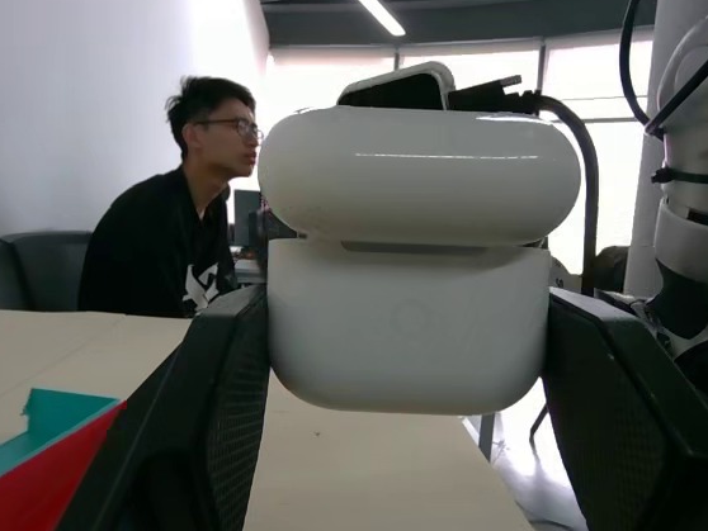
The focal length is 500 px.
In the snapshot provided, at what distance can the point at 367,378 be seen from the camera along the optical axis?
88 millimetres

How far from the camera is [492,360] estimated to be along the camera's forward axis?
84 mm

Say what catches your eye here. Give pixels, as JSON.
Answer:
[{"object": "person", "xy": [182, 217]}]

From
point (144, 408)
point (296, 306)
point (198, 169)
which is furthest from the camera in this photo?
point (198, 169)

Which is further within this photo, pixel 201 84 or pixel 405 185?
pixel 201 84

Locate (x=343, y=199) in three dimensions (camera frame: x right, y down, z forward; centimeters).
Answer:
(-0.2, -1.0, 7.9)

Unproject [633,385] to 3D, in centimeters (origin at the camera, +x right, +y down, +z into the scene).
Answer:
(3.6, 1.6, 6.3)

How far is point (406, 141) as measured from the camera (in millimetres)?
77

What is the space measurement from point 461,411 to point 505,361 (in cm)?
1.2

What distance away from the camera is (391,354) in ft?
0.283

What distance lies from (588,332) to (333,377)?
4.3 cm

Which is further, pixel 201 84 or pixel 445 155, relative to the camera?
pixel 201 84

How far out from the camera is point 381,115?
0.266 feet

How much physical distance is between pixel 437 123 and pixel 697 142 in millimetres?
292

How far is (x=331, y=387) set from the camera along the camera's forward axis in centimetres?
8.9

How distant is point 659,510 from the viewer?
0.197 ft

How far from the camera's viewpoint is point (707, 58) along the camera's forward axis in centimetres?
26.6
